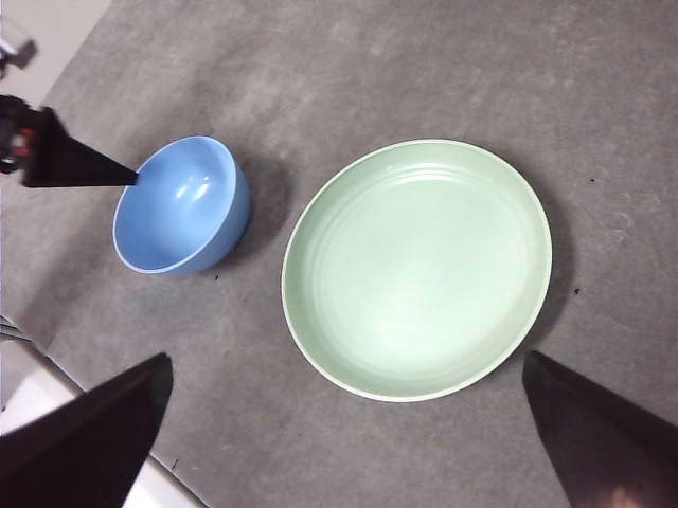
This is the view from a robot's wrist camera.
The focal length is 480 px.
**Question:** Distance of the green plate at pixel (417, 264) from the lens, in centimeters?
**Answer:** Roughly 36.1 centimeters

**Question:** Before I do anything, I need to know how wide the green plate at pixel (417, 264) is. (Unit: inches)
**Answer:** Roughly 7.7 inches

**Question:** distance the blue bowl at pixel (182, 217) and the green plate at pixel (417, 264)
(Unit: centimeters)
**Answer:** Roughly 25.2 centimeters

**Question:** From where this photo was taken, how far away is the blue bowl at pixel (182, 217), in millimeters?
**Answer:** Roughly 479 millimeters

